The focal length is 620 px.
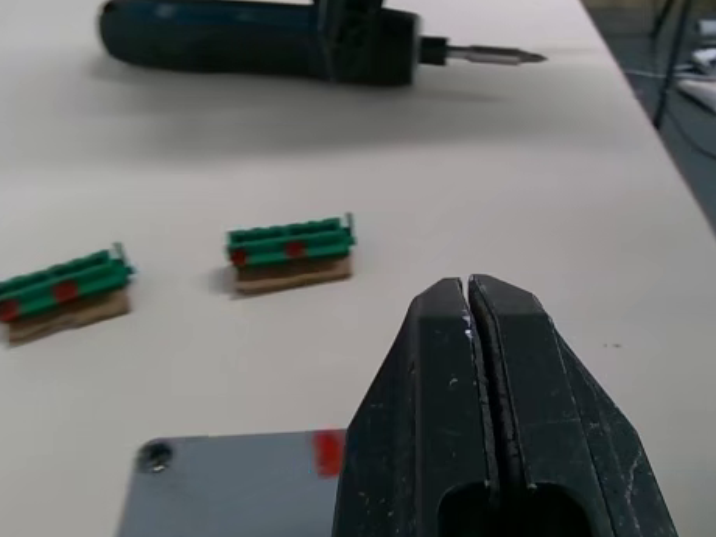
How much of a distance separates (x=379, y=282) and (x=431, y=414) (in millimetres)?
165

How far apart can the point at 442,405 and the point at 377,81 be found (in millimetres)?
256

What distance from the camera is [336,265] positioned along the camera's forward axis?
230 mm

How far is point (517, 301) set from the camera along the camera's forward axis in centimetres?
7.9

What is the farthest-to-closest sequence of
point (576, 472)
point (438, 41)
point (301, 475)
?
point (438, 41), point (301, 475), point (576, 472)

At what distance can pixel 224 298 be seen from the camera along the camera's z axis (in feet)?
0.748

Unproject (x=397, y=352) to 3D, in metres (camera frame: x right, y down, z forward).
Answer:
(0.005, 0.010, 0.075)

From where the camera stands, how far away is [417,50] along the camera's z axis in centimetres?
28.6

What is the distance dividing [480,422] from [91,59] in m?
0.350

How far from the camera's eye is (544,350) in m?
0.070

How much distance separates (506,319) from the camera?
75 millimetres

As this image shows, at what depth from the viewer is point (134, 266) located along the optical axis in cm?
24.0

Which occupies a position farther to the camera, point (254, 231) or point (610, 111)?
point (610, 111)

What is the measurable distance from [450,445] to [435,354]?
1.2cm

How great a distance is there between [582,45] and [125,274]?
279mm

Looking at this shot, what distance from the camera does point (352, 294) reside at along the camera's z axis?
8.88 inches

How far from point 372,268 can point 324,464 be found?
0.112 meters

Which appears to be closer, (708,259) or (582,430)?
(582,430)

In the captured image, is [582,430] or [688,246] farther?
[688,246]

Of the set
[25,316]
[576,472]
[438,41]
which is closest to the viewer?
[576,472]

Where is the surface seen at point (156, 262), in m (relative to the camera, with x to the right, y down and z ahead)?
(-0.077, -0.002, 0.241)

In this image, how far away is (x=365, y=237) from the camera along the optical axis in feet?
0.798

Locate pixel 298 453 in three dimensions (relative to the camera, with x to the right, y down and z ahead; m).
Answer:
(-0.012, 0.039, 0.133)
